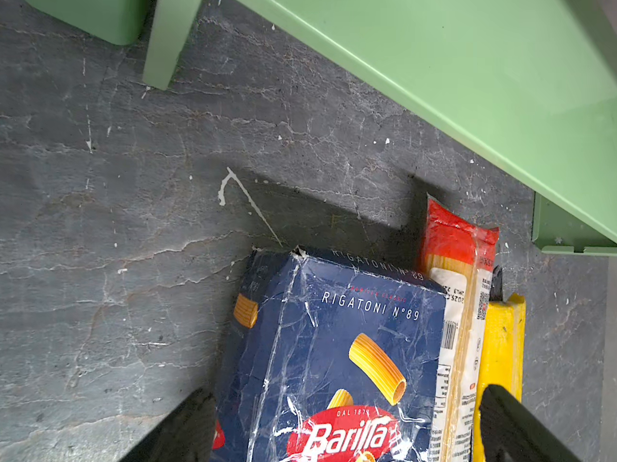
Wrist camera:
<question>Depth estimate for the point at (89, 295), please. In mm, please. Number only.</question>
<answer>198</answer>
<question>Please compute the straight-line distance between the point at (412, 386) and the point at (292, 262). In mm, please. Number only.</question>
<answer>135</answer>
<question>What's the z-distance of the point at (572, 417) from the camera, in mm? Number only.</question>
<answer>491</answer>
